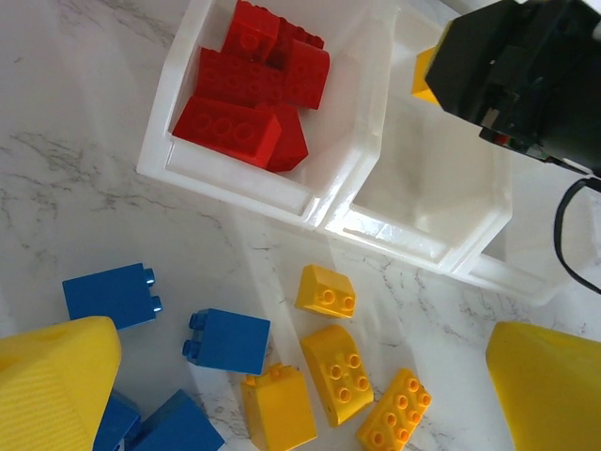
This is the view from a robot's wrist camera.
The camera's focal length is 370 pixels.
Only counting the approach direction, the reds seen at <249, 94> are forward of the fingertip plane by 20.6 cm.
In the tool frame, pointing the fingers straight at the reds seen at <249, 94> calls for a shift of 4.1 cm to the left and 2.4 cm up.
